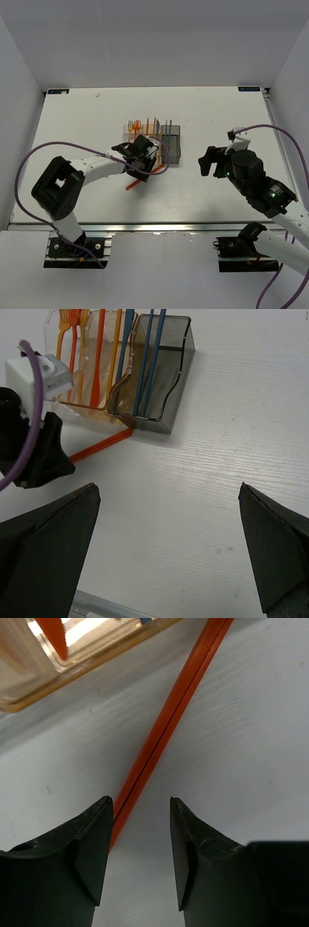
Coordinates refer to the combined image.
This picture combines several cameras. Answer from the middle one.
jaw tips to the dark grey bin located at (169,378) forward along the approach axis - 28.2 cm
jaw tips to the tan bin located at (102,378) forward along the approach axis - 28.6 cm
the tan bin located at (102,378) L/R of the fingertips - left
